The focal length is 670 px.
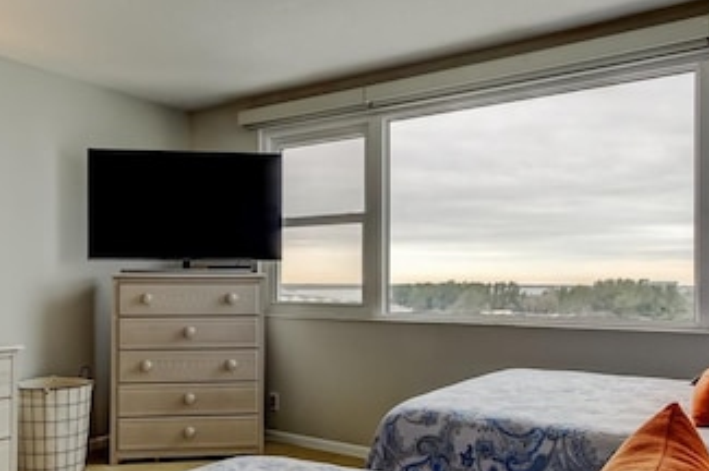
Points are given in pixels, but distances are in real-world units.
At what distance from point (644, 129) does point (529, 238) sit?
2.54 ft

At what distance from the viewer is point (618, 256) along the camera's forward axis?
138 inches

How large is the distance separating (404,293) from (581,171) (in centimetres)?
121

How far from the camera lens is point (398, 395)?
13.0ft

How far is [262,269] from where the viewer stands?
180 inches

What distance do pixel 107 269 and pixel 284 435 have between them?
63.6 inches

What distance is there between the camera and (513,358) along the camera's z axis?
3629 mm

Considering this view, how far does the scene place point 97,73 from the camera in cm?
396

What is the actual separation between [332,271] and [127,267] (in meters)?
1.40

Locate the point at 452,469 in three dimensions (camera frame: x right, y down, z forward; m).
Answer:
(0.31, 0.76, 2.16)

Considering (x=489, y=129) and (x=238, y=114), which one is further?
(x=238, y=114)

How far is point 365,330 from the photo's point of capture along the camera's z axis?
4110 millimetres

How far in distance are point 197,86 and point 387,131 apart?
1.27 meters

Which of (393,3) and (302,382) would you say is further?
(302,382)

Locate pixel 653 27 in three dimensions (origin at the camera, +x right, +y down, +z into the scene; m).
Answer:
(1.37, -0.96, 3.30)

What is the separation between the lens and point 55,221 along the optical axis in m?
3.94

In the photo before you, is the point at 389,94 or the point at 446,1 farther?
the point at 389,94

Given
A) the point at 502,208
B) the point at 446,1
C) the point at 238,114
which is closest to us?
the point at 446,1

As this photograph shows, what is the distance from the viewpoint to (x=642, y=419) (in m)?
2.13

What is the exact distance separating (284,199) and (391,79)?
1.10m

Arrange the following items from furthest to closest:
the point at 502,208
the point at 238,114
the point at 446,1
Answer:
1. the point at 238,114
2. the point at 502,208
3. the point at 446,1

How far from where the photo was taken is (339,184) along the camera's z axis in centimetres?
441

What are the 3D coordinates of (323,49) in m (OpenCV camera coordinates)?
(-0.18, -1.01, 3.70)
